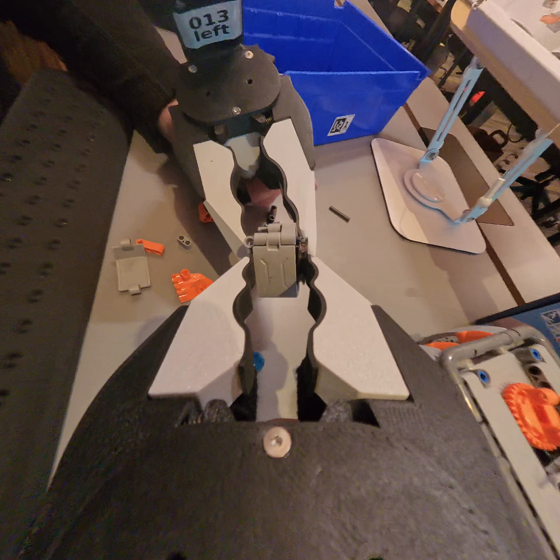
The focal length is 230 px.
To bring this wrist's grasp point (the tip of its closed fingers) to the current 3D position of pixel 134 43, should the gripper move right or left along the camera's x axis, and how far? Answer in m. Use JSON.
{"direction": "left", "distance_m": 0.141}

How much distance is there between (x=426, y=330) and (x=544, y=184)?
2.68 metres

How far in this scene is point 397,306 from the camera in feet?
0.89

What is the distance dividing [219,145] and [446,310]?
0.999 feet

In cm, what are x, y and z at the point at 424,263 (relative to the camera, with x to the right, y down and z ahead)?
(19.3, -2.2, 31.4)

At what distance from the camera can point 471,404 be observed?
0.11 m

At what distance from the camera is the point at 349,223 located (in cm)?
31.1

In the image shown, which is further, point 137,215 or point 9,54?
point 9,54

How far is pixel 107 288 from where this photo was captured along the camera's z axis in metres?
0.20

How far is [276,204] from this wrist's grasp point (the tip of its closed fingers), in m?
0.16

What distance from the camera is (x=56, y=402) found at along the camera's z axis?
14.9 centimetres

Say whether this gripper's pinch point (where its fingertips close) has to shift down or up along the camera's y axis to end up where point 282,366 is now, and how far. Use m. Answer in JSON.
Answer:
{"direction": "down", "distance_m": 0.091}

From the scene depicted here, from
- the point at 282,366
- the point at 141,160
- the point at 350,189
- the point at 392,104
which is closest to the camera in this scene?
the point at 282,366

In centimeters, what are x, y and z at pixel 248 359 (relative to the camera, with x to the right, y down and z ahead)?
(-1.0, 2.5, 7.4)

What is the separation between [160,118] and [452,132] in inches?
24.03

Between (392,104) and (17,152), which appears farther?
(392,104)

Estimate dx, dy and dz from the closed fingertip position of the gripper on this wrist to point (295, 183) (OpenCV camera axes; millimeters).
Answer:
(10, -51, 7)

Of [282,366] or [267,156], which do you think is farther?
[282,366]

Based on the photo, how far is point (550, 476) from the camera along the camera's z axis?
4.06 inches

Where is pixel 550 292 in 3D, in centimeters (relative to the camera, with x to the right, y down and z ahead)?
(41.3, 1.8, 35.9)

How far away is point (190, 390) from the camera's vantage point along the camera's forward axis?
63 millimetres

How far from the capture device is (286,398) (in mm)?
196

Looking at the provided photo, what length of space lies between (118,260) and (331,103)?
30.9 centimetres

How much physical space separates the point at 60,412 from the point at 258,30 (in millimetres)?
536

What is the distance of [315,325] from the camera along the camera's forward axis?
85 mm

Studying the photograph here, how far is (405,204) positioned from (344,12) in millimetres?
362

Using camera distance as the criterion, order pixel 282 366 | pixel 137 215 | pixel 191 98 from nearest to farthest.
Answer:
pixel 191 98 → pixel 282 366 → pixel 137 215
